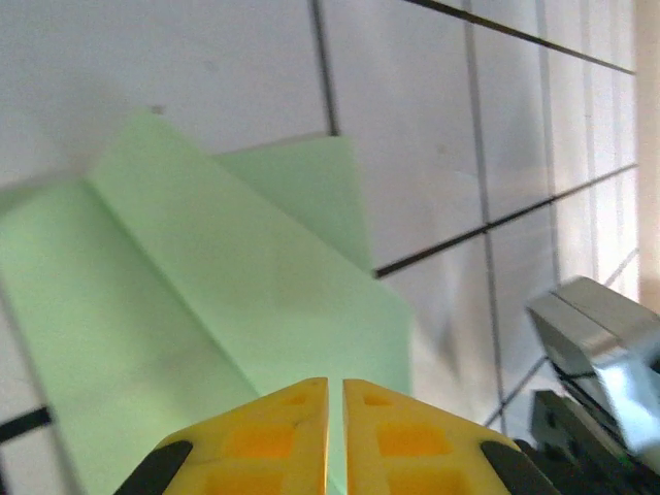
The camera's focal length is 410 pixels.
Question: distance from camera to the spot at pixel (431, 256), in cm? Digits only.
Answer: 17.0

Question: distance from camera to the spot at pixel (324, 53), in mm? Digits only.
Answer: 126

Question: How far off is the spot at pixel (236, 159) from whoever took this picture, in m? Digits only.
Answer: 0.105

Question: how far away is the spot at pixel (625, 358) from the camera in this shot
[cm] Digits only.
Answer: 11.1

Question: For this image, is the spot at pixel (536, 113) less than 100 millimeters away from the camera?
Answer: no

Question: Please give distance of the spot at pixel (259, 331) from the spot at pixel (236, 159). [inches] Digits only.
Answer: 1.8

